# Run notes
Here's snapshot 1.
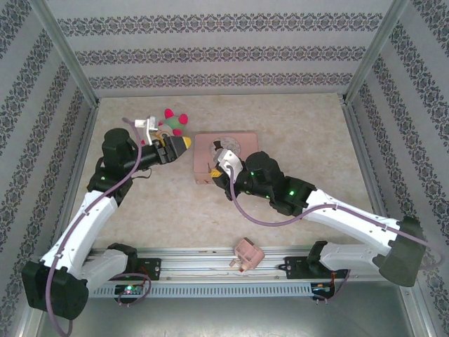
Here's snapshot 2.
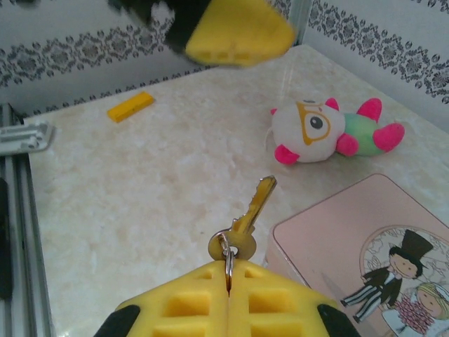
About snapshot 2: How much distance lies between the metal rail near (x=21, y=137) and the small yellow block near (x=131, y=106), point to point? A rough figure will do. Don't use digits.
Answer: One hundred ninety-three millimetres.
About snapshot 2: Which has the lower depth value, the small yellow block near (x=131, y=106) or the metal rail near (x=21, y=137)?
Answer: The metal rail.
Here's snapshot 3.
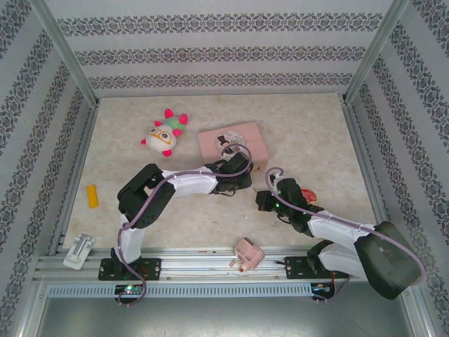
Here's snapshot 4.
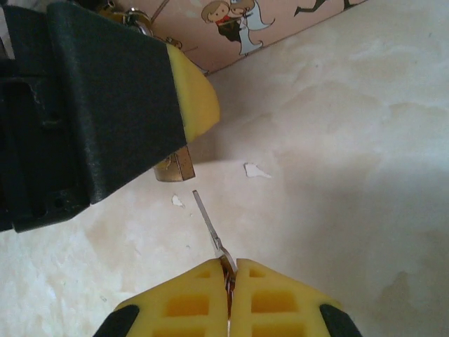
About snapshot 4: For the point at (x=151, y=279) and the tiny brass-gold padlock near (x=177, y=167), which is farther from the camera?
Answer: The point at (x=151, y=279).
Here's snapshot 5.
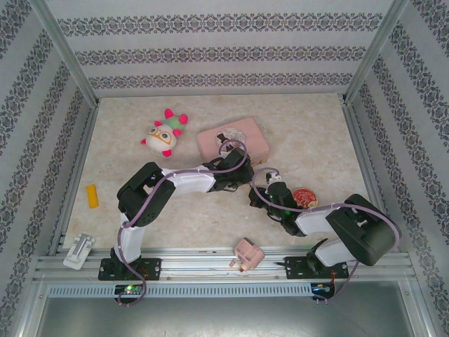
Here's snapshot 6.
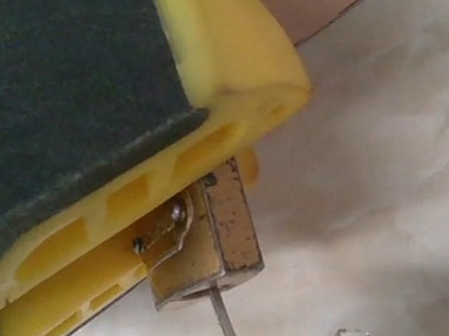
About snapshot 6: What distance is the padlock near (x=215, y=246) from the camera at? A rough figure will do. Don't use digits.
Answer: Eighty-nine millimetres.
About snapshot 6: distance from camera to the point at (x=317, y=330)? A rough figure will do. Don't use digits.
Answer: One hundred twenty-one millimetres.
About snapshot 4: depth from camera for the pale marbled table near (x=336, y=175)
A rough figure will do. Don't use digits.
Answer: One hundred sixteen millimetres.
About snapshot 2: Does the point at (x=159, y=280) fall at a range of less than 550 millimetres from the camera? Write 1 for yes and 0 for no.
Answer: 1
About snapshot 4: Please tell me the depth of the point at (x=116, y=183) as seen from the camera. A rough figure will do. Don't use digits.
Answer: Eighty-five millimetres.
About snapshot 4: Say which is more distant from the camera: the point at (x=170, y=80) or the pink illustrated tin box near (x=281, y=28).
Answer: The pink illustrated tin box near (x=281, y=28).
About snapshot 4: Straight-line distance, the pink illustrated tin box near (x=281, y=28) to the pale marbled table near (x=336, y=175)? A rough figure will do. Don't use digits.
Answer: Seventy-nine millimetres.
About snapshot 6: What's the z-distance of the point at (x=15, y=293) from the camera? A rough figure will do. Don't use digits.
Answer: Seventy-two millimetres.
